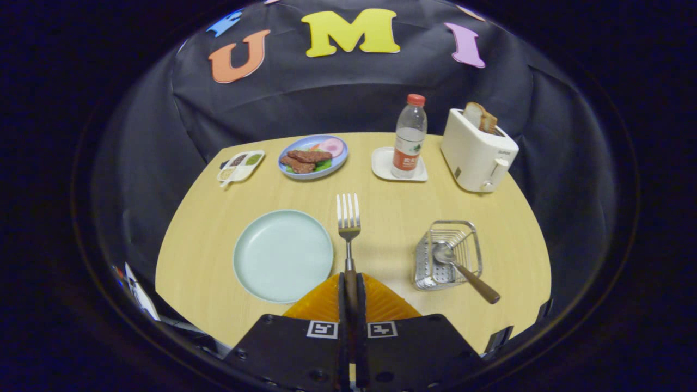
**Please tell me the depth of the table at (x=381, y=196) as seen from the camera. A rough figure will do.**
Roughly 398 mm

**From where this photo was taken, how far away is the small divided dish at (x=241, y=165)? A rough figure will do.**
Roughly 497 mm

**quick check: the white toaster at (x=478, y=152) or the surface at (x=430, y=79) closer to cam?**
The white toaster at (x=478, y=152)

**Which is farther away in this picture, the surface at (x=498, y=226) or the surface at (x=484, y=138)?**
The surface at (x=498, y=226)

**Give the depth of the pale green plate at (x=283, y=255) relative to the camera. A rough figure will do.**
Roughly 304 mm

**Give me the depth of the surface at (x=407, y=145). A rough figure will do.**
Roughly 331 mm

**For the surface at (x=327, y=165) and the surface at (x=281, y=238), whose distance to the camera is larger?**
The surface at (x=327, y=165)

